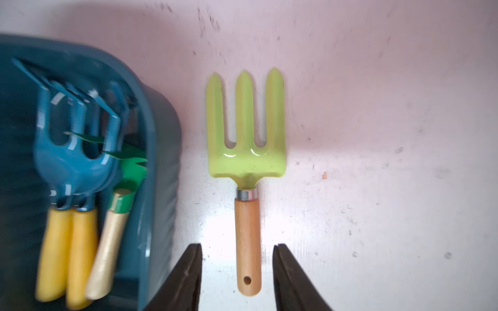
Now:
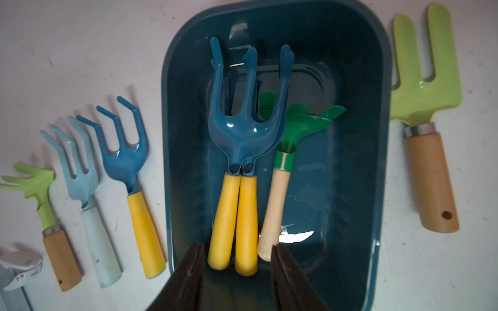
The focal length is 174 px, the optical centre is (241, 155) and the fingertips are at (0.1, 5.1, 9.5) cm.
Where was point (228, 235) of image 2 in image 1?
[57, 269]
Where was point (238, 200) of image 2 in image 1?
[69, 235]
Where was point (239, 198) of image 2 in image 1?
[71, 232]
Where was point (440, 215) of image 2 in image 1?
[243, 279]
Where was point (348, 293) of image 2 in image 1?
out of view
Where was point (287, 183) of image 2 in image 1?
[123, 224]
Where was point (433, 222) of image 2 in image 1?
[239, 283]
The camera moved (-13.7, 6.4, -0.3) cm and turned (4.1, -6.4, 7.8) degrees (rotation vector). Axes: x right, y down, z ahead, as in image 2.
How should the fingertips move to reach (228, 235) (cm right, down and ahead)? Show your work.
Match in image 1: (57, 269)
Lens distortion: small
With the camera's turn undone = (57, 269) rotated by (-4.1, 6.4, -7.8) degrees = (102, 297)
Shift in x = 102 - 228 = -126 px
Pixels from centre = 102 - 241 = -139 px
Depth = (focal length · move right - pixels from centre · move ahead) / shift = (174 · (-13.7) - (-139) · (-0.3)) / (-126) = (-2383.8 - 41.7) / (-126) = -2425.5 / (-126) = 19.2 cm
Right of the camera ≈ -1.4 cm
Down from the camera ≈ 8.3 cm
Offset = (right, down, depth) - fingertips = (-1.4, 8.3, 19.2) - (0.1, 5.1, 9.5) = (-1.5, 3.2, 9.7) cm
Between the fingers? no
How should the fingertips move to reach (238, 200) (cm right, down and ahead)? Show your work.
Match in image 1: (69, 235)
Lens distortion: small
With the camera's turn undone = (69, 235) rotated by (-4.1, 6.4, -7.8) degrees = (110, 263)
Shift in x = 110 - 238 = -128 px
Pixels from centre = 110 - 241 = -131 px
Depth = (focal length · move right - pixels from centre · move ahead) / shift = (174 · (-13.7) - (-131) · (-0.3)) / (-128) = (-2383.8 - 39.3) / (-128) = -2423.1 / (-128) = 18.9 cm
Right of the camera ≈ -0.4 cm
Down from the camera ≈ 4.6 cm
Offset = (right, down, depth) - fingertips = (-0.4, 4.6, 18.9) - (0.1, 5.1, 9.5) = (-0.5, -0.5, 9.4) cm
Between the fingers? no
